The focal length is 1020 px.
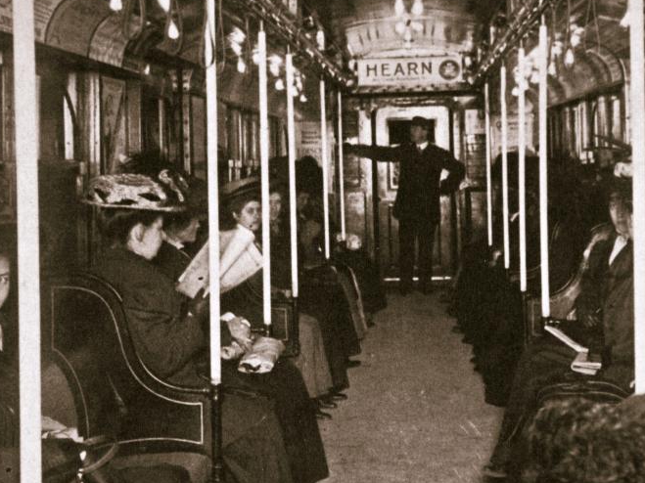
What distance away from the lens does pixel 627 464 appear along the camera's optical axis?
5.16 ft

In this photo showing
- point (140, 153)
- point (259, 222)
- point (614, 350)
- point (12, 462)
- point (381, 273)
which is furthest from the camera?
point (381, 273)

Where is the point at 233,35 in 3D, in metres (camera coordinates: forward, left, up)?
(9.03, 0.78, 1.81)

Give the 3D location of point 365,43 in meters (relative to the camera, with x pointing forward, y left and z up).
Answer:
(12.35, -0.52, 2.39)

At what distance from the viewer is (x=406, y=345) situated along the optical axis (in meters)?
8.48

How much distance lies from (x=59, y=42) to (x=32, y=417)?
4.25m

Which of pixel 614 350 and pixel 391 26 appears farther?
pixel 391 26

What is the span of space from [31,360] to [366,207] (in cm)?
1062

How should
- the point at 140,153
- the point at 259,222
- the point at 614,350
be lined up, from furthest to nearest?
the point at 259,222 > the point at 140,153 > the point at 614,350

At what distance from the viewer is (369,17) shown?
1078 centimetres

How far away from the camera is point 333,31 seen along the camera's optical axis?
11.3 metres

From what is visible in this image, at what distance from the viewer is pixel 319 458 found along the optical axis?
480 cm

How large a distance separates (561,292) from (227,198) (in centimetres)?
195

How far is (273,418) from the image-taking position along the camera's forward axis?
3.91m

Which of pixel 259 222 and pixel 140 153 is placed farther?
pixel 259 222

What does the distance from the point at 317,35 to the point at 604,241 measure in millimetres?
4771

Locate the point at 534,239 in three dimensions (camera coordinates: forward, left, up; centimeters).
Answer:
(781, -163, 2)

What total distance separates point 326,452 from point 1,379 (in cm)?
270

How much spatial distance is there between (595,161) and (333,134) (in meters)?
4.65

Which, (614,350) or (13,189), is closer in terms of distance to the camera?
(614,350)

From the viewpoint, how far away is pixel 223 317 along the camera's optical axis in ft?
16.3

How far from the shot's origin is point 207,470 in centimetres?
360

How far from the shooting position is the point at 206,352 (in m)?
4.27
